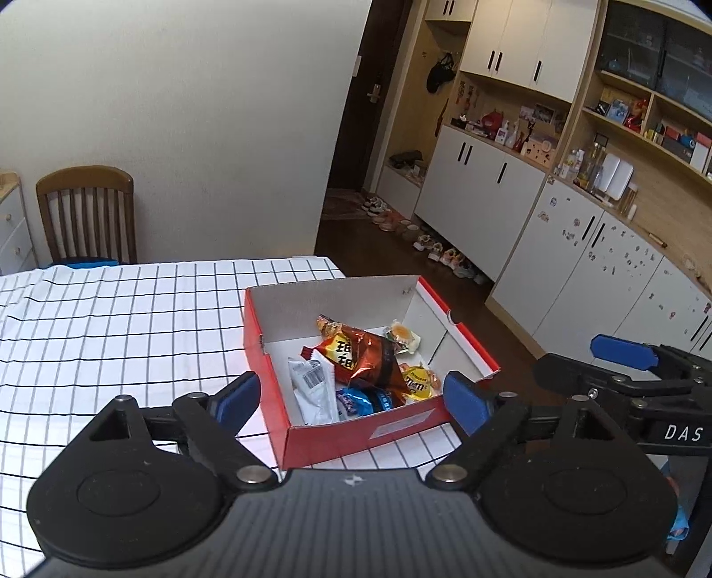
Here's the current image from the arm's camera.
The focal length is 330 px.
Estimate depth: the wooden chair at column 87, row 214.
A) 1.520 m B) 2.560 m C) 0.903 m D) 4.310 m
C)
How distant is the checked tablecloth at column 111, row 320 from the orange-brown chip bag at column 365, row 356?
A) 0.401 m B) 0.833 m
A)
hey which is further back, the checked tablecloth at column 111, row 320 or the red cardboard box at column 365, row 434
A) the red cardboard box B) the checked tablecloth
B)
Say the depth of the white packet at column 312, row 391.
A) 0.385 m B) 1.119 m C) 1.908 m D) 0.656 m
A)
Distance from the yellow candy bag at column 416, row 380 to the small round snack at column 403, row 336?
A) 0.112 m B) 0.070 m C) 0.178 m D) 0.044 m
A)
